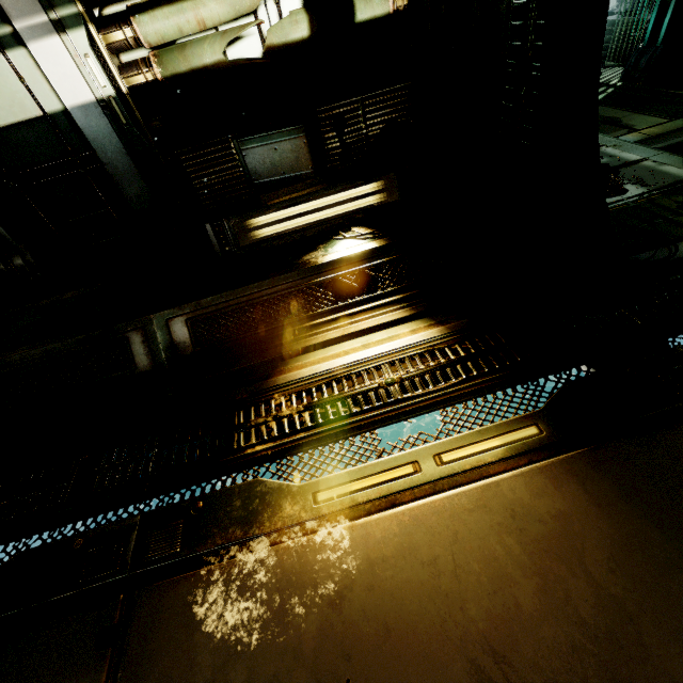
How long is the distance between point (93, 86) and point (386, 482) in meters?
4.46

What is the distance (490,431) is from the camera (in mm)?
2061

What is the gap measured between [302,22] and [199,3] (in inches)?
37.2

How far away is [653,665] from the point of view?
1318mm

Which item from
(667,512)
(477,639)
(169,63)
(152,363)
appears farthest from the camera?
(169,63)

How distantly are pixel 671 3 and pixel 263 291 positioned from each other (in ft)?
36.7

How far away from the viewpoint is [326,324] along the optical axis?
3.06 meters

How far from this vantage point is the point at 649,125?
20.5 ft

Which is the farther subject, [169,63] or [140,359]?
[169,63]

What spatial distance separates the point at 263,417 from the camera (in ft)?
8.24

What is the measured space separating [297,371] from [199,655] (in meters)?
1.74

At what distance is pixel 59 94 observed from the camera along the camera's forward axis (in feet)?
10.9

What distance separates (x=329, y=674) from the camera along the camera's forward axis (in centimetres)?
148

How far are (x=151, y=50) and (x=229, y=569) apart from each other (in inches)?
181

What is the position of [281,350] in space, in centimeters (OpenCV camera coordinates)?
(-53, 8, 302)

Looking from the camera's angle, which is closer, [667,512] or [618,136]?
[667,512]

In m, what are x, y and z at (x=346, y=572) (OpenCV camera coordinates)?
(0.02, 1.18, 1.74)

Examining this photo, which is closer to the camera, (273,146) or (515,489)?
(515,489)

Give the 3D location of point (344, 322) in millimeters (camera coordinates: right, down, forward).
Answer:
(24, -167, 3059)

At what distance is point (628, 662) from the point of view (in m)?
1.34

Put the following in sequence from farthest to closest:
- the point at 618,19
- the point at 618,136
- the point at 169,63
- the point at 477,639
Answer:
the point at 618,19 > the point at 618,136 > the point at 169,63 > the point at 477,639

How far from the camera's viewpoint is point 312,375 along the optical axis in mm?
2689

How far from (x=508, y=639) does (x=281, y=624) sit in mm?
1022
